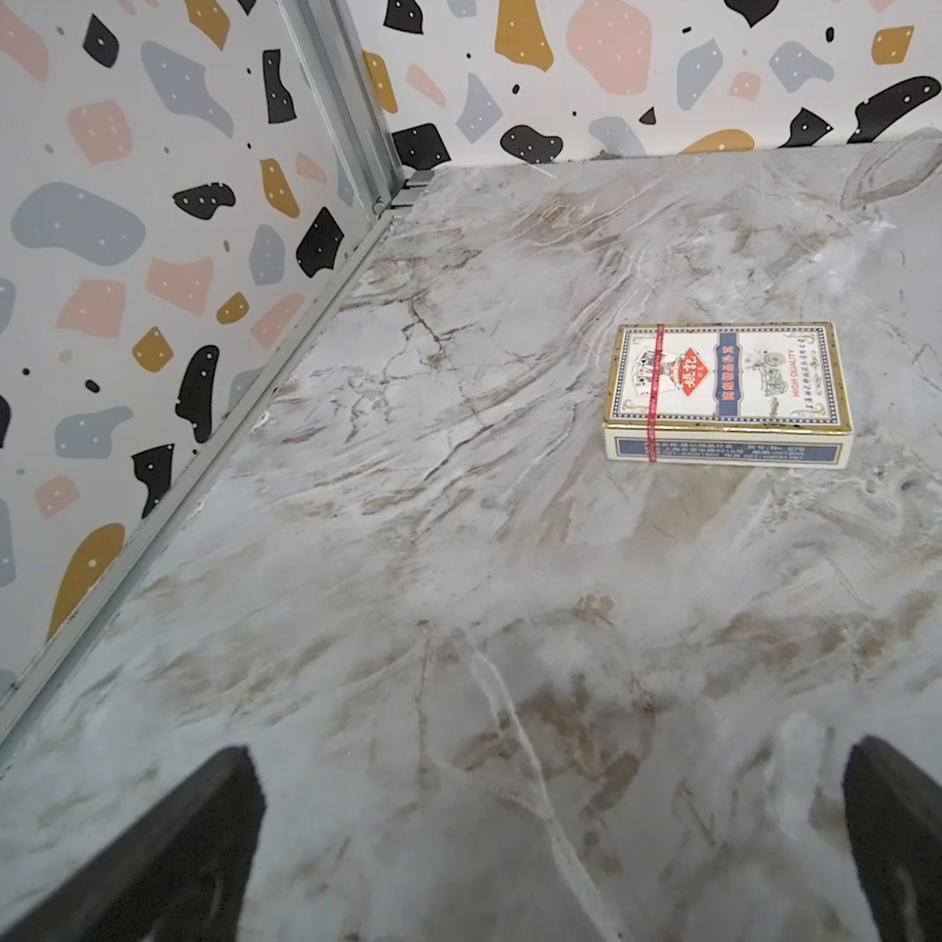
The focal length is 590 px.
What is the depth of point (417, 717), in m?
0.184
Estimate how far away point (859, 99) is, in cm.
38.7
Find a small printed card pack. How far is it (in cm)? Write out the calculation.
Position in the image: (725, 392)
Opposite edges: (610, 395), (846, 395)
Apparent span = 846 - 610 = 236 px
Actual span ~ 8.5 cm
Depth = focal length * actual span / apparent span = 590 * 8.5 / 236 = 21.2 cm
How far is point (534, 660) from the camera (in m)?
0.189
